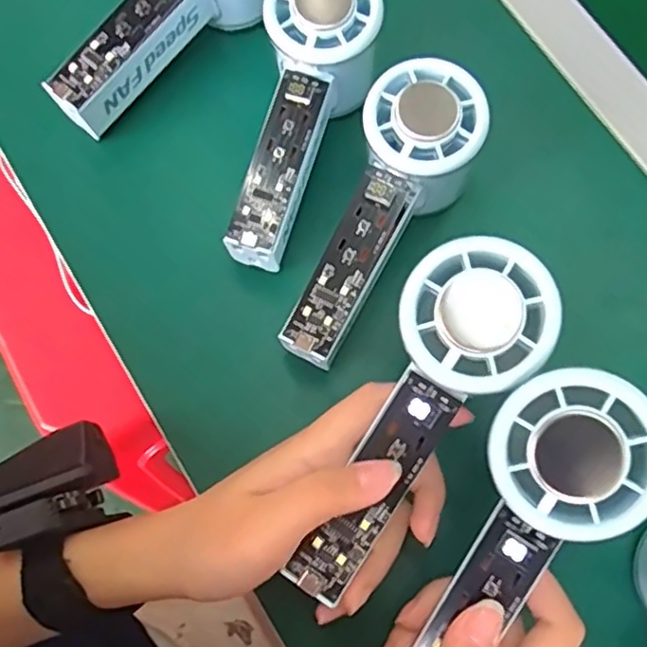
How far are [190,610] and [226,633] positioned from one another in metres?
0.030

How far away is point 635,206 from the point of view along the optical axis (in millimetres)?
345

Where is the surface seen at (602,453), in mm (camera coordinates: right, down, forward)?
(95, 44, 209)

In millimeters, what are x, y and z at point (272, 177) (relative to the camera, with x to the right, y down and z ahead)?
(-25, -71, 319)

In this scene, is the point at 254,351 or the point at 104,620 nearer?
the point at 254,351

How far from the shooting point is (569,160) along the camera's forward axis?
34.9 centimetres

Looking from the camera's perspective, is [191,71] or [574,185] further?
[191,71]

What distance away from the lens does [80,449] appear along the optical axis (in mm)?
274

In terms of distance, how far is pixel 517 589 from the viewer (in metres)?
0.226

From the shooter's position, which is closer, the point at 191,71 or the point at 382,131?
the point at 382,131

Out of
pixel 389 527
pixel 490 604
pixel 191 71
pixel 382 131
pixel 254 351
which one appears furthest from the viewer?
pixel 191 71

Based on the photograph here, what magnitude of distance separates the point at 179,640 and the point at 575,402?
0.333 metres

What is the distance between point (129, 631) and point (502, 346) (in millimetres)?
323

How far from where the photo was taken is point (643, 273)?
33.8 centimetres

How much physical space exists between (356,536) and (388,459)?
0.033 m

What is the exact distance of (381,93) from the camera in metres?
0.306

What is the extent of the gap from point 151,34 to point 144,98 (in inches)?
1.41

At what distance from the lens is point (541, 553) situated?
0.741 feet

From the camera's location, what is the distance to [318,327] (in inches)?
11.68

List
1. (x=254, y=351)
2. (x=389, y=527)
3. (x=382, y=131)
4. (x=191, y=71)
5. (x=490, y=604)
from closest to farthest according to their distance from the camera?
(x=490, y=604) < (x=389, y=527) < (x=382, y=131) < (x=254, y=351) < (x=191, y=71)

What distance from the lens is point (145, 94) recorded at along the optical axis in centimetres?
36.9

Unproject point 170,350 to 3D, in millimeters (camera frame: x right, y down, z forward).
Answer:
(-79, 14, 334)

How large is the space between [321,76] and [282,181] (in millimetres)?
58
